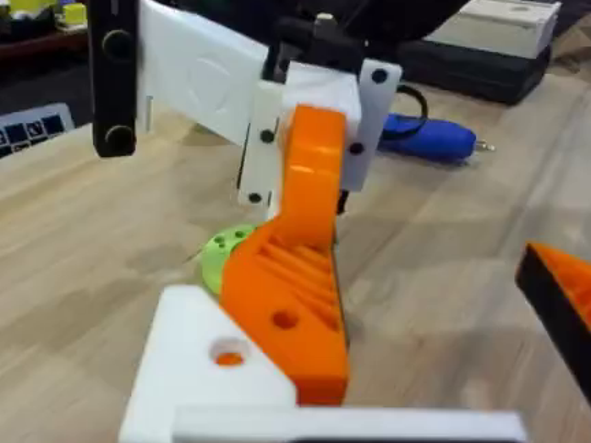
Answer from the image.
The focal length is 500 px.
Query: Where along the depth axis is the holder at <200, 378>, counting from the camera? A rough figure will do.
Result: 15 cm
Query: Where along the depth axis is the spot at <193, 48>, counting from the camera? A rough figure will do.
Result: 29 cm
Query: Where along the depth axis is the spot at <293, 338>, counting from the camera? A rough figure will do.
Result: 14 cm
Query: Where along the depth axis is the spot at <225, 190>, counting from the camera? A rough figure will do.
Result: 55 cm
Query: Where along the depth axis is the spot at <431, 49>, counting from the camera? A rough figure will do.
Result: 80 cm
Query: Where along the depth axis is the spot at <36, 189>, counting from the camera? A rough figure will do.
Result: 55 cm
